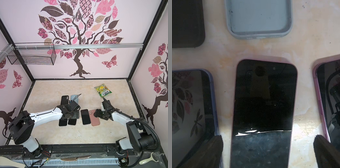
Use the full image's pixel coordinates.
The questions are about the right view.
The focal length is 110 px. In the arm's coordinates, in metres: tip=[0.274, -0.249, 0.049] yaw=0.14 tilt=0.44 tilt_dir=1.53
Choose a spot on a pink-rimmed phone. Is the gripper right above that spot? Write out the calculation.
Pink-rimmed phone: pixel (264, 116)
Spot straight below the gripper: (263, 125)
Offset right in the image ≈ 0.000 m
Offset up in the image ≈ 0.010 m
Image right, in the arm's axes = (cos(yaw), sin(yaw)) = (cos(0.14), sin(0.14)) = (0.990, 0.140)
Image up, in the arm's axes = (-sin(yaw), cos(yaw)) = (-0.140, 0.990)
Move = offset right × image right + offset up × image up = 0.000 × (0.990, 0.140) + 0.010 × (-0.140, 0.990) = (-0.001, 0.010) m
Goal = tip + move = (0.274, -0.249) + (-0.001, 0.010) = (0.273, -0.239) m
Distance to move = √((-0.001)² + 0.010²) = 0.010 m
Lined up (within 0.02 m)? 0.010 < 0.02, so yes
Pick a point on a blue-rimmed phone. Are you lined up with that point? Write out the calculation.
Blue-rimmed phone: pixel (178, 116)
Spot straight below the gripper: (263, 125)
Offset right in the image ≈ -0.095 m
Offset up in the image ≈ 0.014 m
Image right, in the arm's axes = (cos(yaw), sin(yaw)) = (cos(0.14), sin(0.14)) = (0.990, 0.140)
Image up, in the arm's axes = (-sin(yaw), cos(yaw)) = (-0.140, 0.990)
Move = offset right × image right + offset up × image up = -0.095 × (0.990, 0.140) + 0.014 × (-0.140, 0.990) = (-0.096, 0.001) m
Goal = tip + move = (0.274, -0.249) + (-0.096, 0.001) = (0.178, -0.248) m
Distance to move = √((-0.096)² + 0.001²) = 0.096 m
Lined up (within 0.02 m)? 0.096 ≥ 0.02, so no
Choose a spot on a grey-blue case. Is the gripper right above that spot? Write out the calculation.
Grey-blue case: pixel (258, 13)
Spot straight below the gripper: (263, 125)
Offset right in the image ≈ -0.006 m
Offset up in the image ≈ 0.124 m
Image right, in the arm's axes = (cos(yaw), sin(yaw)) = (cos(0.14), sin(0.14)) = (0.990, 0.140)
Image up, in the arm's axes = (-sin(yaw), cos(yaw)) = (-0.140, 0.990)
Move = offset right × image right + offset up × image up = -0.006 × (0.990, 0.140) + 0.124 × (-0.140, 0.990) = (-0.023, 0.122) m
Goal = tip + move = (0.274, -0.249) + (-0.023, 0.122) = (0.251, -0.127) m
Distance to move = √((-0.023)² + 0.122²) = 0.124 m
Lined up (within 0.02 m)? 0.124 ≥ 0.02, so no
